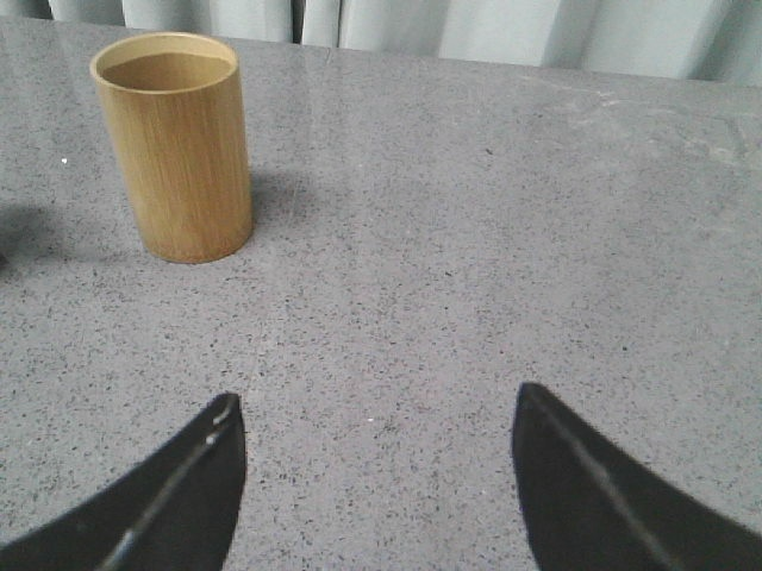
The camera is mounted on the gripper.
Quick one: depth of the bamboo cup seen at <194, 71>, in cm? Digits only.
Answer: 37.8
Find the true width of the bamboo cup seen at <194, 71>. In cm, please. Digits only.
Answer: 7.6
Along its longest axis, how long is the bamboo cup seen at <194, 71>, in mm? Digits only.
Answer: 146
